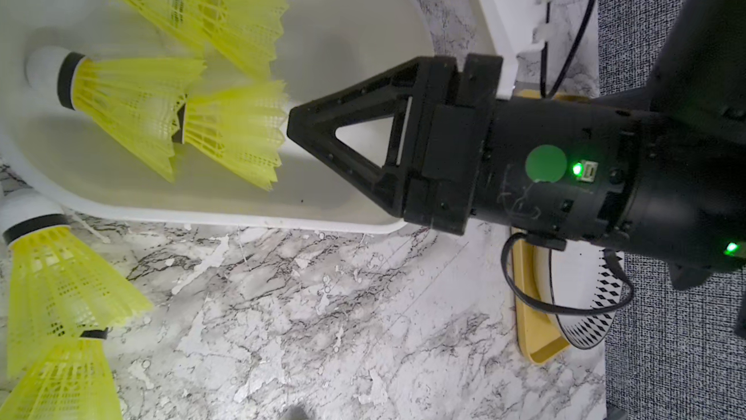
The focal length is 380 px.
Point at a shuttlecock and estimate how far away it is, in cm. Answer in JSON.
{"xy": [71, 297], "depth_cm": 17.6}
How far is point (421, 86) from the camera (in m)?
0.15
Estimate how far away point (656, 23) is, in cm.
57.6
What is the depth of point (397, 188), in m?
0.16
